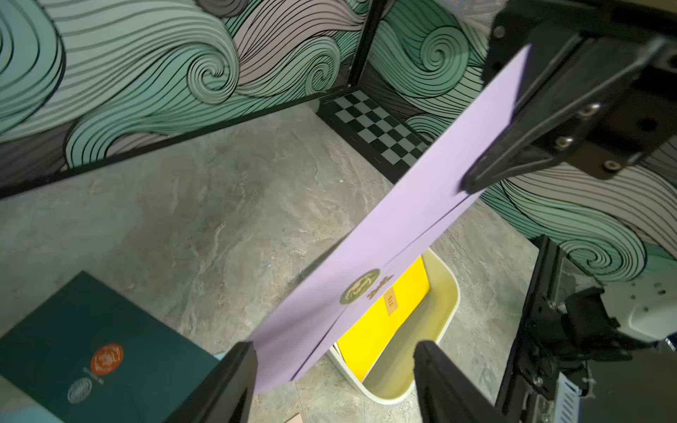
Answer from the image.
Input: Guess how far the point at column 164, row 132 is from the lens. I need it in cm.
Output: 48.2 centimeters
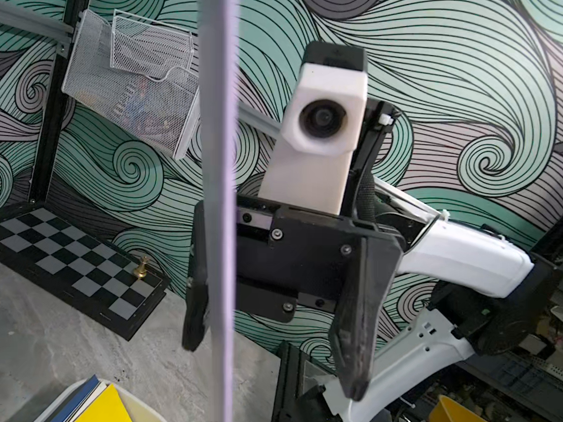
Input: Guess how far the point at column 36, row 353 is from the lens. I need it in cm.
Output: 44.9 centimeters
